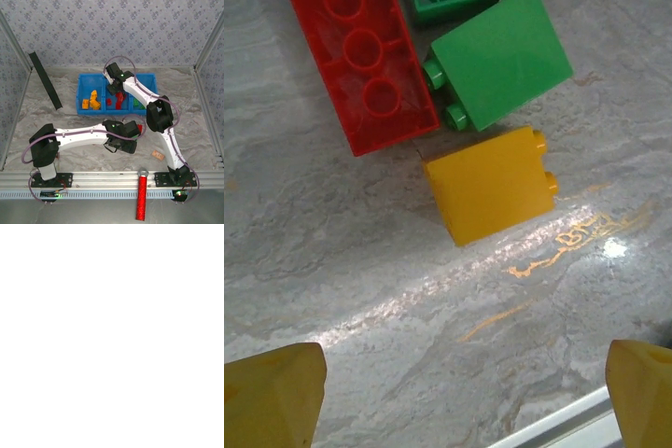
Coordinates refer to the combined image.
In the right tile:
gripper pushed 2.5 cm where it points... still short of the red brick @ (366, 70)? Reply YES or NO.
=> YES
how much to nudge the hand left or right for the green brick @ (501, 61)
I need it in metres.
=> right 0.012 m
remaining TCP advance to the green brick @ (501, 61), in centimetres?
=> 6.1 cm
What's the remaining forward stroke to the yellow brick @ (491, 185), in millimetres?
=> 52 mm
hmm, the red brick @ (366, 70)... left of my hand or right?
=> left
